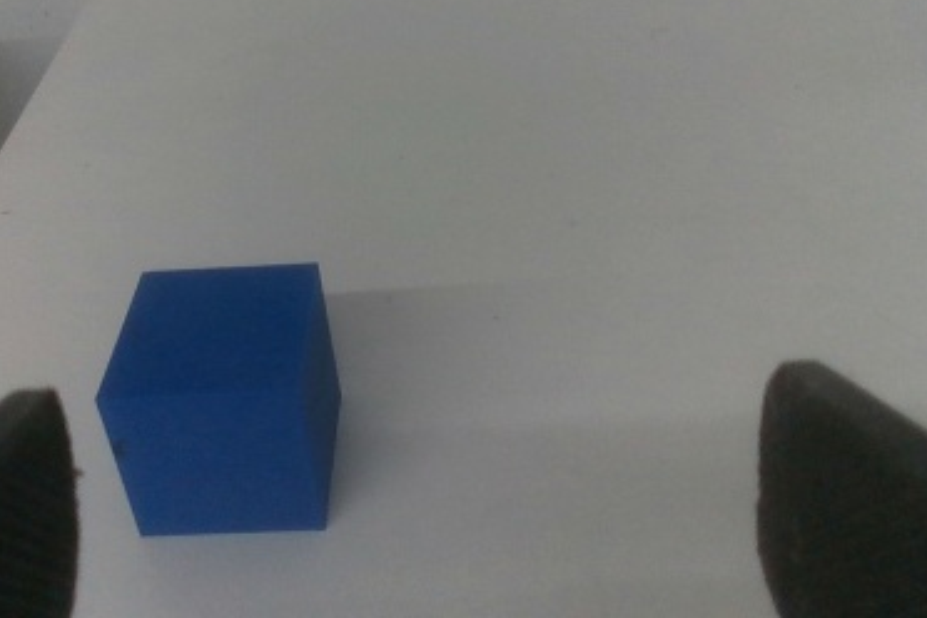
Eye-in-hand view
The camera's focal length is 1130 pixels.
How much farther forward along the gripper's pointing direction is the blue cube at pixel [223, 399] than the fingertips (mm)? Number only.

118

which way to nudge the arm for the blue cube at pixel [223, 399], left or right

left

